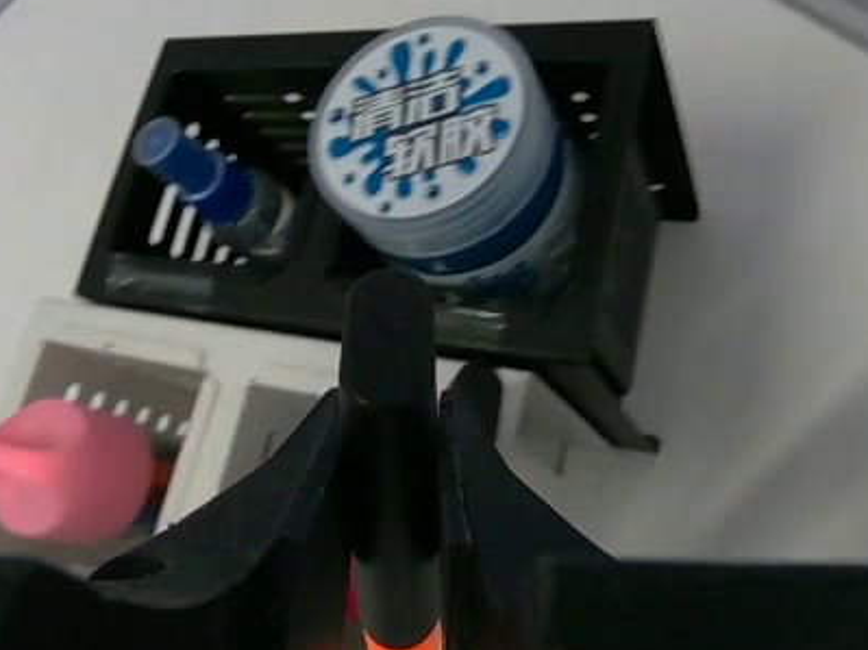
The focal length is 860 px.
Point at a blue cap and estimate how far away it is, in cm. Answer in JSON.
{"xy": [220, 188], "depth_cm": 28.9}
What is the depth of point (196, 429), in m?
0.258
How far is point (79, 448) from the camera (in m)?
0.252
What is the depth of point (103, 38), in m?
0.553
